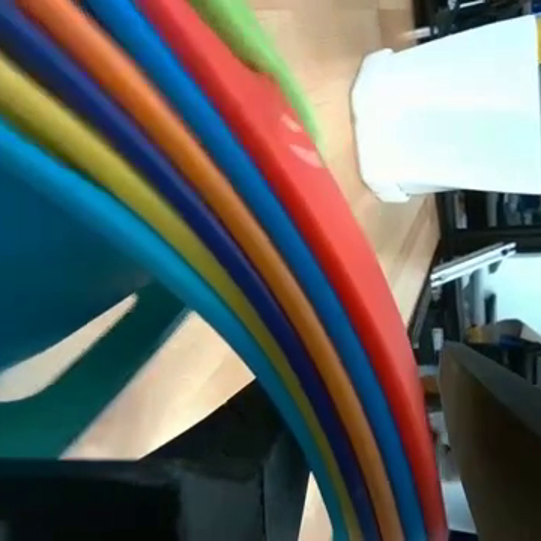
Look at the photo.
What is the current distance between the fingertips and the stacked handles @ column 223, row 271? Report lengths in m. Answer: 0.055
